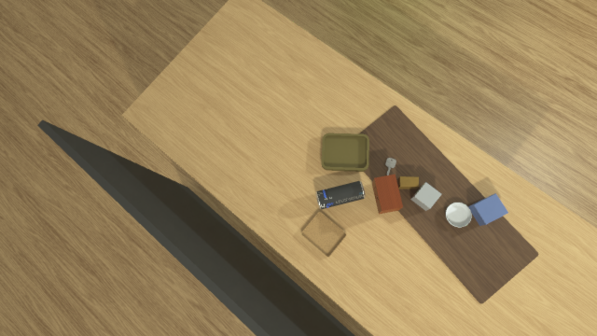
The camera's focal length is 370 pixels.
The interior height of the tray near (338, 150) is 1.2 cm.
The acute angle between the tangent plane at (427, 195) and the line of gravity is 90°.
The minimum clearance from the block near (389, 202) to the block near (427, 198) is 4.1 cm.
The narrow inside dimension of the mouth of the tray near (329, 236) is 8.2 cm.
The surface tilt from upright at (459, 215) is 90°.
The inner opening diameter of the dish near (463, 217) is 6.5 cm.
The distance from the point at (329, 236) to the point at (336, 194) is 12.5 cm.
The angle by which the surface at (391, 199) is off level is 0°.
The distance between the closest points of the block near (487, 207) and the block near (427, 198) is 8.6 cm.
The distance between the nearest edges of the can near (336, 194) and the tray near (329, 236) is 0.9 cm.
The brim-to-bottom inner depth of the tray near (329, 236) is 1.0 cm.
